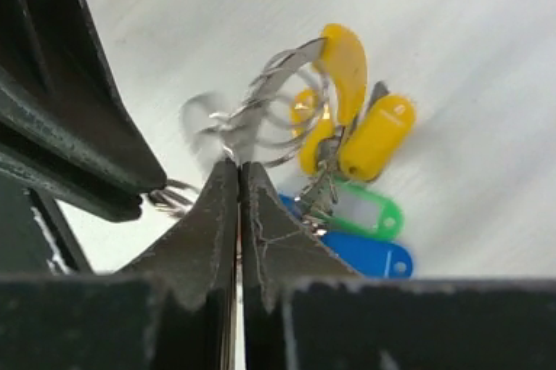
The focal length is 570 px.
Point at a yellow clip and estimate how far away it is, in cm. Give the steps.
Position in the image: (366, 154)
Opposite edges: (349, 177), (404, 99)
Span in pixels = √((404 − 349)² + (177 − 99)²) = 95 px
Actual span ≈ 4.8 cm
Depth = focal length × actual span / span in pixels = 570 × 4.8 / 95 = 28.8 cm
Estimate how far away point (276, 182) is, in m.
0.309
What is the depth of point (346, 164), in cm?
28.6
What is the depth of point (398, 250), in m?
0.269
